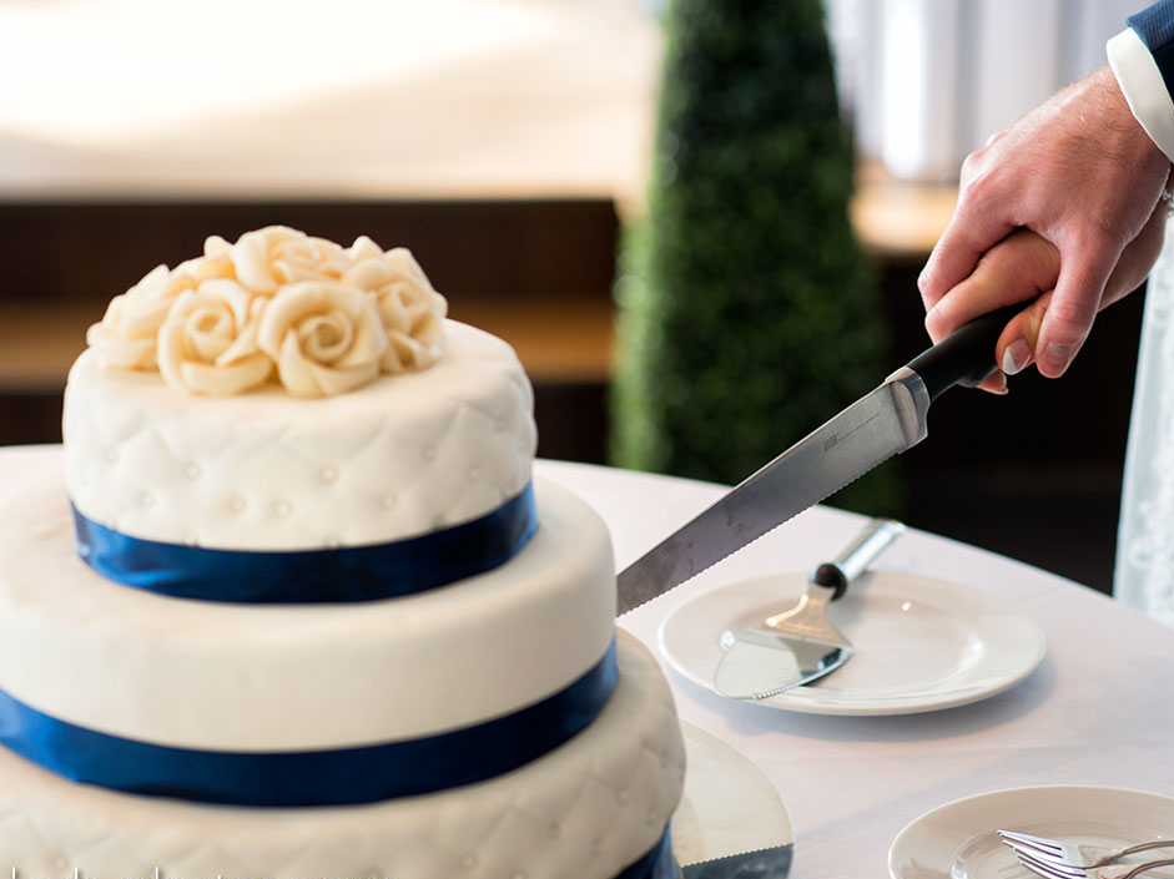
(1) Distance from camera: which is greater, the white shirt cuff seen at (1150,100) or the navy blue ribbon seen at (312,562)?
Solution: The white shirt cuff.
(2) Could you estimate how far the silver fork seen at (1109,854) is from the camera?
Solution: I'd say 101.8cm.
(3) Could you tell me how far apart the silver fork seen at (1109,854) and the navy blue ribbon seen at (312,562) really are?
Solution: Around 38.5cm.
(4) In this image, is pixel (109,493) over 200cm away from the camera?
Solution: No.
(5) Figure out whether pixel (1026,727) or the white fondant cake seen at (300,453) is nearer the camera.
Solution: The white fondant cake seen at (300,453) is the nearer one.
(6) In this image, is pixel (203,345) over 200cm away from the camera?
Solution: No.
(7) how far away is pixel (76,660) from the camera in this shot
Solution: About 87.3cm.
